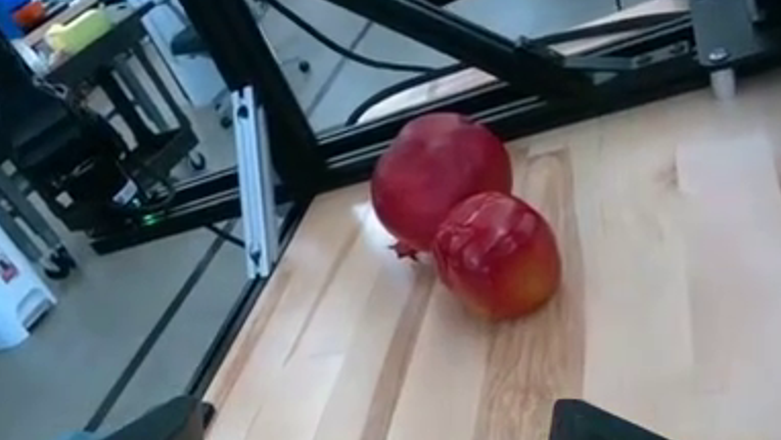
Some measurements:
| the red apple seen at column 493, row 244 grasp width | 6.5 cm. |
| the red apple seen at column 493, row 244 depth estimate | 32.1 cm. |
